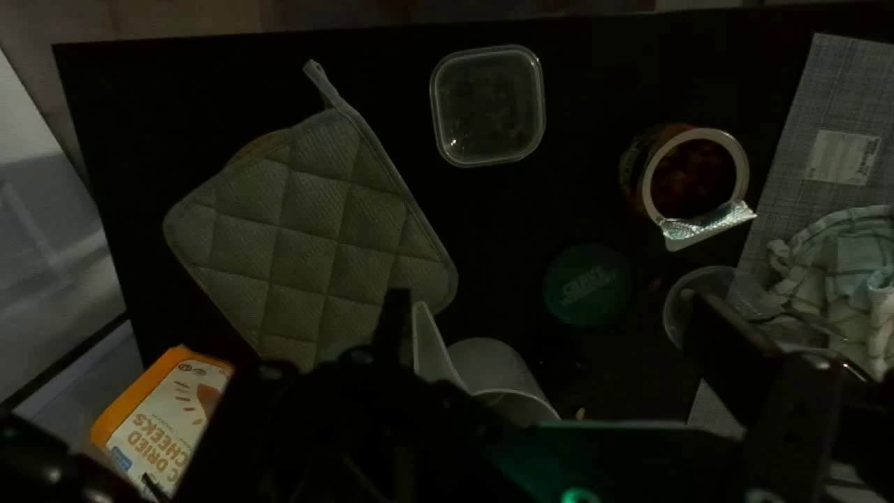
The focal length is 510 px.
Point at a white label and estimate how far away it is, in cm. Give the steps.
Position in the image: (846, 151)
Edges: (839, 183), (845, 133)
Size in pixels = sqrt((845 - 839)^2 + (183 - 133)^2) = 50 px
Actual size: about 4.5 cm
Depth = focal length * actual size / size in pixels = 510 * 4.5 / 50 = 45.9 cm
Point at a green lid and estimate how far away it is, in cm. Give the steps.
Position in the image: (588, 273)
Edges: (543, 285), (631, 285)
Size in pixels = 631 - 543 = 88 px
Actual size: about 8.6 cm
Depth = focal length * actual size / size in pixels = 510 * 8.6 / 88 = 49.8 cm
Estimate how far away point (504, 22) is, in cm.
41.7
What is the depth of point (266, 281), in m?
0.467
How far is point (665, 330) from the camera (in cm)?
51.6
